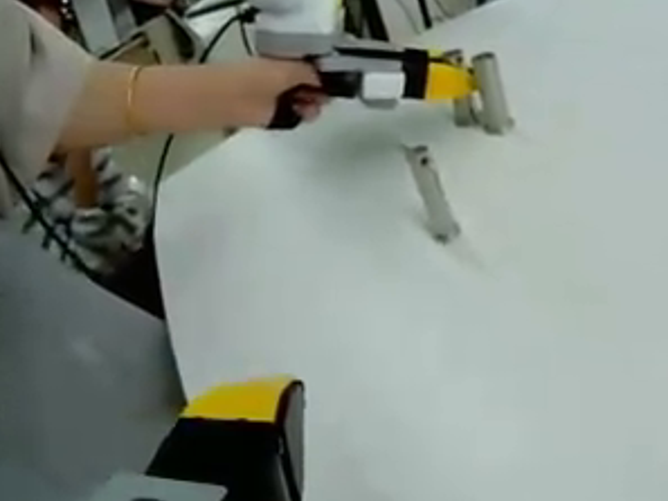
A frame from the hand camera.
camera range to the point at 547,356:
20.0 centimetres
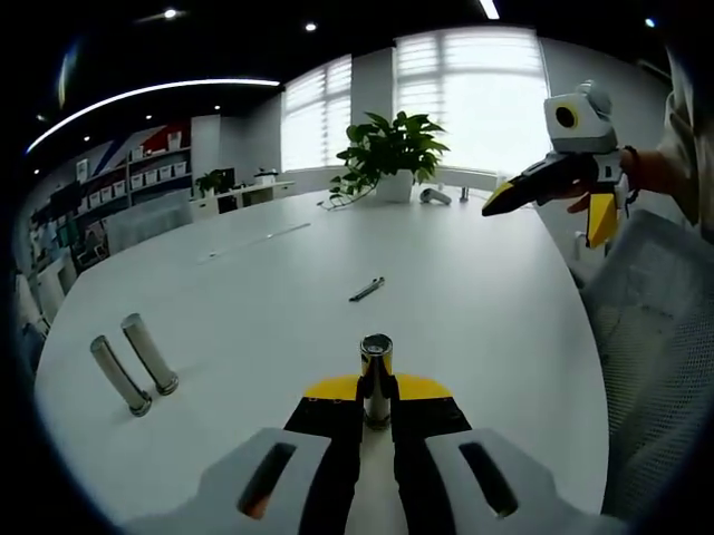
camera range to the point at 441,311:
22.7 centimetres
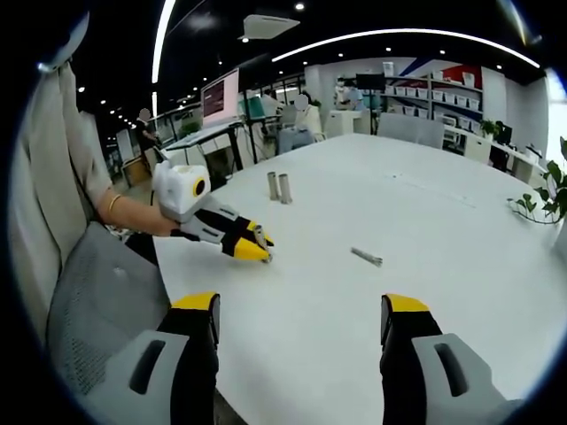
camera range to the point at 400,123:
89.8 centimetres
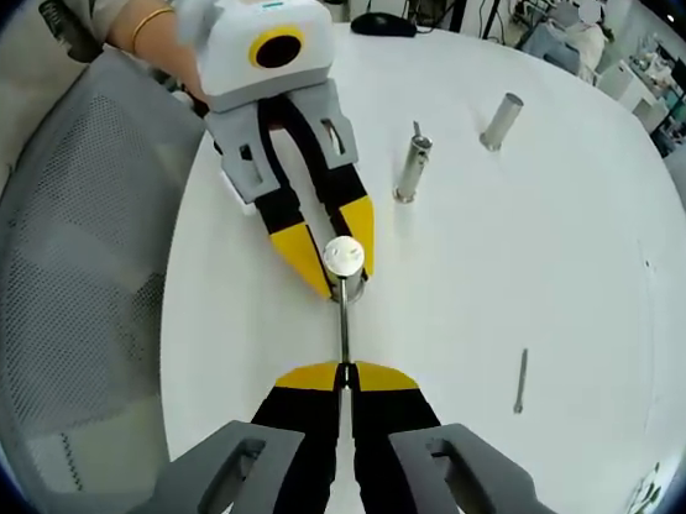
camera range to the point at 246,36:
7.7 centimetres
